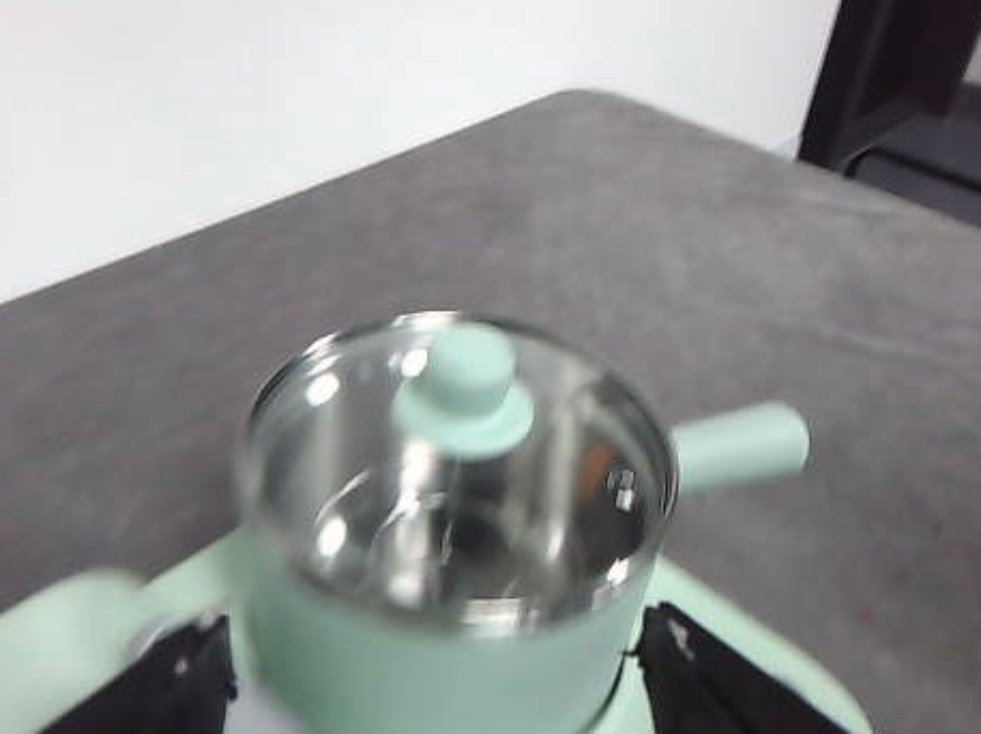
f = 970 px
side offset from the gripper to the steamer at <423, 683> (millimeters; count right as positive) = -6
TCP approach offset of the steamer at <423, 683> (millimeters) = 155
